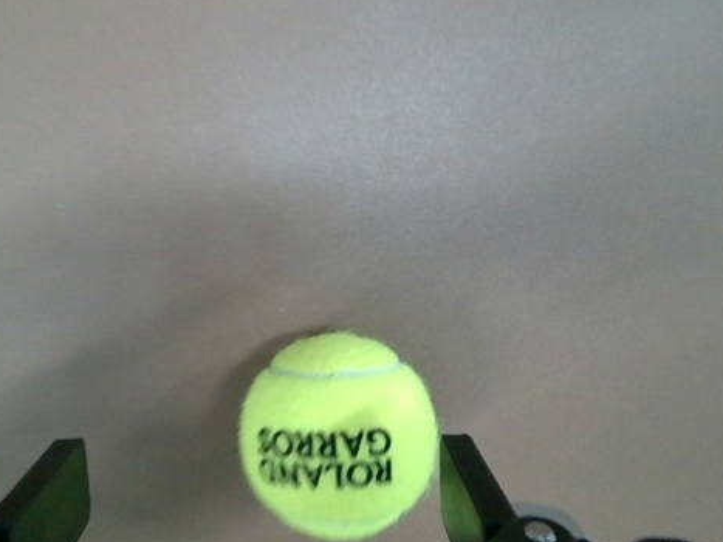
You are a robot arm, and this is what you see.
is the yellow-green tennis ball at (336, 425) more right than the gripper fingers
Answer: yes
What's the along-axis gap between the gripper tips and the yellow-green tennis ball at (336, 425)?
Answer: 0.029m
